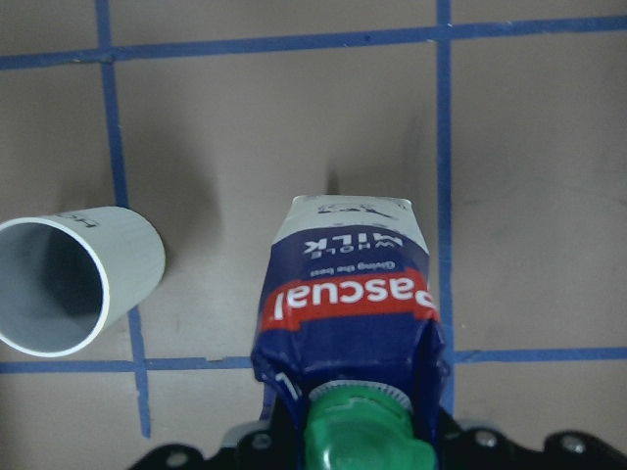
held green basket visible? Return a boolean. False
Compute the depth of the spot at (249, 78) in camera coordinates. 32.6 cm
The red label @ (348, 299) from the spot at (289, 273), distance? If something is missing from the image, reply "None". 2.7 cm
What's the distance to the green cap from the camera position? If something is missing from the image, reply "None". 11.6 cm
